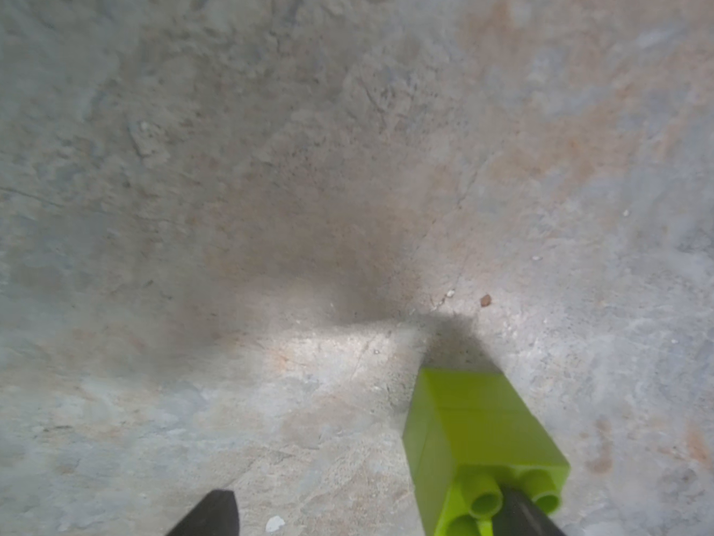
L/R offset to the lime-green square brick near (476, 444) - 27 mm right
